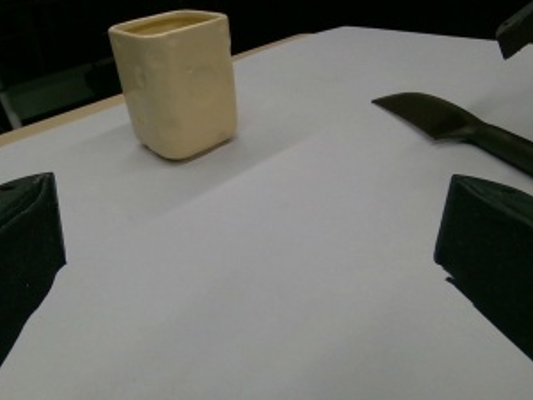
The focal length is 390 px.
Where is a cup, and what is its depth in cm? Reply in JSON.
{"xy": [178, 80], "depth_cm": 30.2}
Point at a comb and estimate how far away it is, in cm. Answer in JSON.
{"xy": [485, 137], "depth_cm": 30.0}
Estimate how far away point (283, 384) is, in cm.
17.0
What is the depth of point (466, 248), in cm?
8.4
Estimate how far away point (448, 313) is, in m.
0.19
